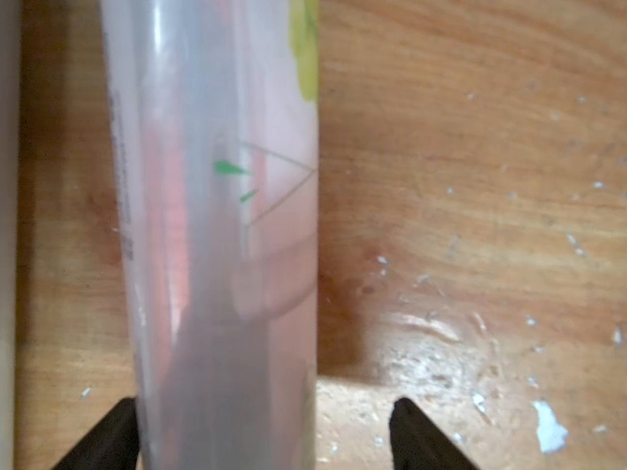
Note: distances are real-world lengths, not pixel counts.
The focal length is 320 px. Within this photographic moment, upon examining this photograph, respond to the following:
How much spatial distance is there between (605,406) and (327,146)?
4.88 inches

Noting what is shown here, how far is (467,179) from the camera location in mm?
110

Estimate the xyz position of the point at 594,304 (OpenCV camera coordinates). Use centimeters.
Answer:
(8.8, 2.1, 12.0)

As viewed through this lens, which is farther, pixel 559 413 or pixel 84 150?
pixel 559 413

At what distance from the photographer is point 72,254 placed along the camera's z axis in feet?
0.337

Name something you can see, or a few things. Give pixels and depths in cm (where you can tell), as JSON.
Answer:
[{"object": "bench", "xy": [493, 150], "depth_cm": 10.9}, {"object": "plastic-wrap roll", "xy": [219, 200]}]

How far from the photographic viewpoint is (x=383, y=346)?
0.117 m

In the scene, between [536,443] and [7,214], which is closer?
[7,214]

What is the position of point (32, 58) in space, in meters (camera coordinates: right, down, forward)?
(-0.092, -0.054, 0.091)

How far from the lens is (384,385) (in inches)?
4.72

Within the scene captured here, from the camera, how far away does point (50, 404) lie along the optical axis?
0.367 feet

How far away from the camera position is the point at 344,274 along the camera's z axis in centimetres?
11.2

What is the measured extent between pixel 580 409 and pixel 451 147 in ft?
0.312

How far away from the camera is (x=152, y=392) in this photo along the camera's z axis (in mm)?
70

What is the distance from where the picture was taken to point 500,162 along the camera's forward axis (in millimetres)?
110

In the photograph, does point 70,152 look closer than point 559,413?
Yes

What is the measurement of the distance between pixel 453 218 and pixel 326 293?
0.046m

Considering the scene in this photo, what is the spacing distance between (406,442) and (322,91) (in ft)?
0.311
